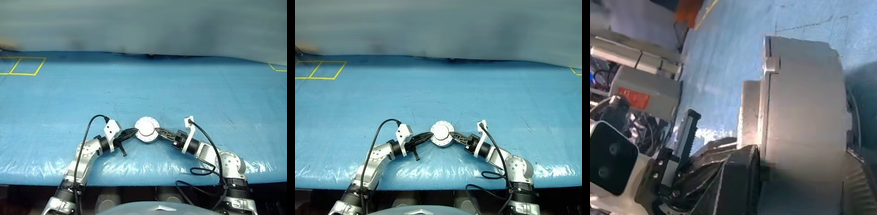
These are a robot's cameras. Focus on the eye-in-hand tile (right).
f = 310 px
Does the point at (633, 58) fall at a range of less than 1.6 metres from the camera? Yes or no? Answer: yes
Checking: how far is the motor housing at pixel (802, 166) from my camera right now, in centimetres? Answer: Depth: 8.9 centimetres.
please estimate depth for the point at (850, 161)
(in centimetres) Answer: It's roughly 8.2 centimetres from the lens.
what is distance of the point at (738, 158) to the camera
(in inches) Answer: That's 3.2 inches.
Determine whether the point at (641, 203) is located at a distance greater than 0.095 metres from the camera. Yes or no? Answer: yes
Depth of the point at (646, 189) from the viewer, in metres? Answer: 0.219 metres from the camera.
